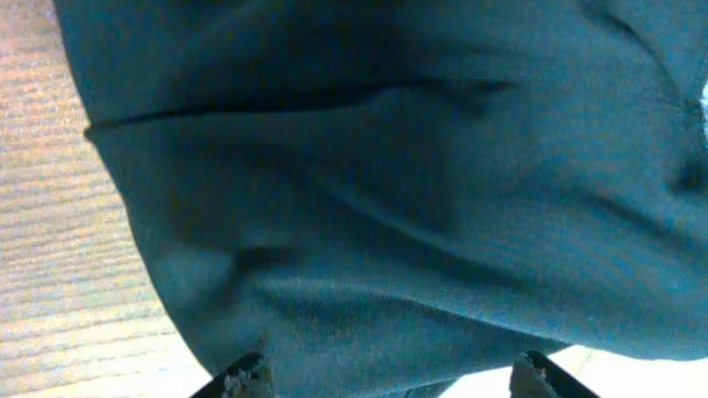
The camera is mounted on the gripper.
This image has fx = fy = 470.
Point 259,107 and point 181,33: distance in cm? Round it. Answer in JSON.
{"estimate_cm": 3}

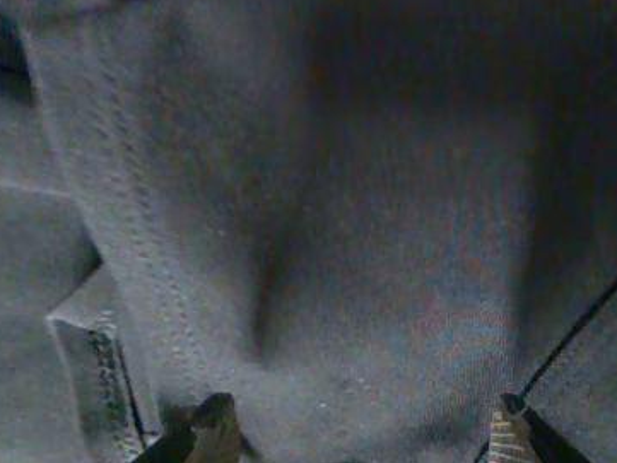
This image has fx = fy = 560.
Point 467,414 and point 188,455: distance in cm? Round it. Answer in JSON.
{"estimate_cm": 6}

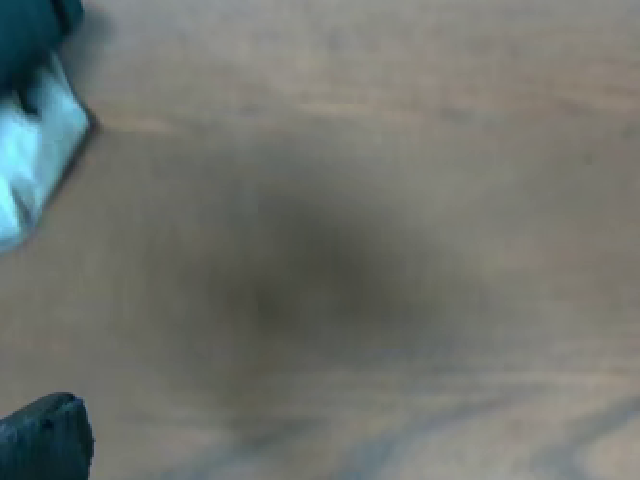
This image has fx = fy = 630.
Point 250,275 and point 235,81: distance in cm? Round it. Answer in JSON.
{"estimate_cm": 14}

